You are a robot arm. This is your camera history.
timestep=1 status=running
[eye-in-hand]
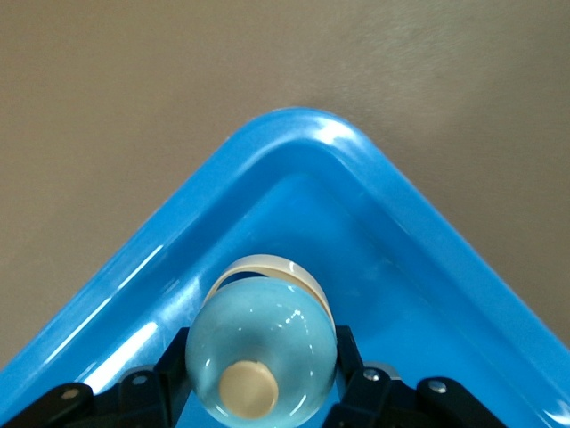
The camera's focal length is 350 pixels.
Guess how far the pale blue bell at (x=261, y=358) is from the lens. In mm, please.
111 mm
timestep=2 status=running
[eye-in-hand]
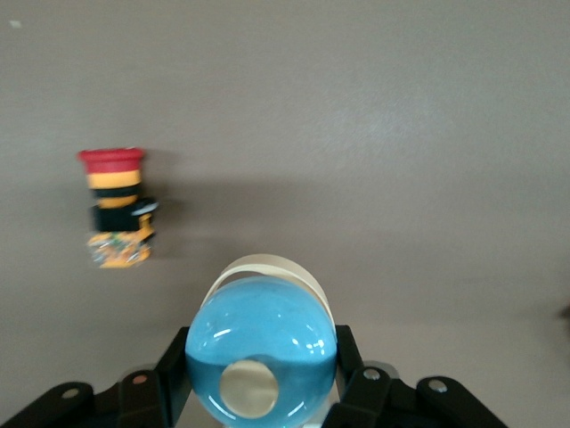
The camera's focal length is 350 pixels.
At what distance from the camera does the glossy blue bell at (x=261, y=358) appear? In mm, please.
111 mm
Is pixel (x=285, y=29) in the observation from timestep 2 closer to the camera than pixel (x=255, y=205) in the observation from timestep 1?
nope
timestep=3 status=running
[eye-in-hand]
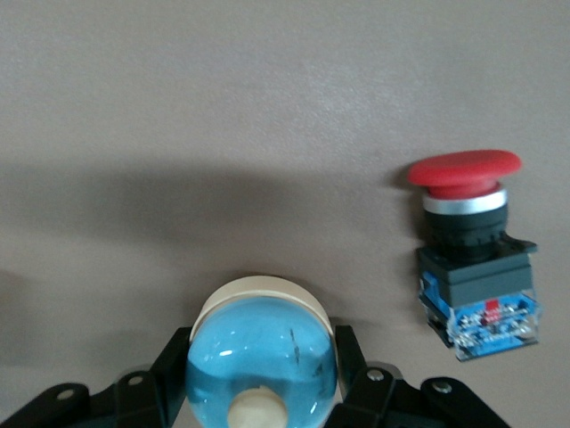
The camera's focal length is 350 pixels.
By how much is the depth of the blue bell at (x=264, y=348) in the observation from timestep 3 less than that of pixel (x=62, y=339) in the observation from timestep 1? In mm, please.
25 mm
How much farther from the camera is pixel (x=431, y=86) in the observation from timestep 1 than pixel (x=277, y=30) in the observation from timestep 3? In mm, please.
23 mm
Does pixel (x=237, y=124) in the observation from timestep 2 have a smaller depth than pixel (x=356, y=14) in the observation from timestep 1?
nope
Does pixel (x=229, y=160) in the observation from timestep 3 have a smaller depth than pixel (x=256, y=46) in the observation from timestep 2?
yep
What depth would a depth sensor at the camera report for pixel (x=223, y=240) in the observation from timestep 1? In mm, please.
165 mm
